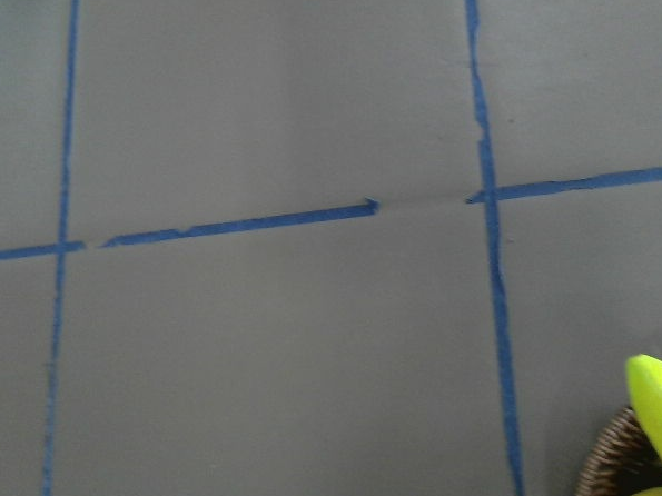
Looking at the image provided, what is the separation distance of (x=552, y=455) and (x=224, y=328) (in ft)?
0.880

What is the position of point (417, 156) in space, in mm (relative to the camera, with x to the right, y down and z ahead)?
(70, -74, 415)

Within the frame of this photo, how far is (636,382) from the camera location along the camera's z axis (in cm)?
28.0

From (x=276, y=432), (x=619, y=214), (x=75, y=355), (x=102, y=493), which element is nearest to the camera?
(x=619, y=214)

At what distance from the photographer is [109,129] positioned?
505 millimetres

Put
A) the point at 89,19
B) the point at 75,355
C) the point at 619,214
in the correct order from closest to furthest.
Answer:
the point at 619,214 < the point at 75,355 < the point at 89,19

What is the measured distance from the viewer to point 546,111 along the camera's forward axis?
1.287 ft

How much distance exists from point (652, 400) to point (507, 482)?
0.131 meters

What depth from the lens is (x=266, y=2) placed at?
0.480 metres

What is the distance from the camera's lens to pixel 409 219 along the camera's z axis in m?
0.408

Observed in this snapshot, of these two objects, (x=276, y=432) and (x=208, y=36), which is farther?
(x=208, y=36)

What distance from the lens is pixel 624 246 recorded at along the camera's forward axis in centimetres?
36.2

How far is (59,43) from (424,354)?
0.487m

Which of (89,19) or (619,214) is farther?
(89,19)

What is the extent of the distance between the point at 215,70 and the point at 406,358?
0.314 metres

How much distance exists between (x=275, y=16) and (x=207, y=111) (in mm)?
108

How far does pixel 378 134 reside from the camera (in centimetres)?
42.8

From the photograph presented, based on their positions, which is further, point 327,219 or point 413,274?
point 327,219

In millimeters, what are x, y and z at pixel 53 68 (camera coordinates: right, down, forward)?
(-289, -187, 539)

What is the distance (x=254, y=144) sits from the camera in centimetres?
45.9

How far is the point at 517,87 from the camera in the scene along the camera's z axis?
0.402 m

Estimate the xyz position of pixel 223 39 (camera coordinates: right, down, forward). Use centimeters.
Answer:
(-10.2, -19.7, 48.7)

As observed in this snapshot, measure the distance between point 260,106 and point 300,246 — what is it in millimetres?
136
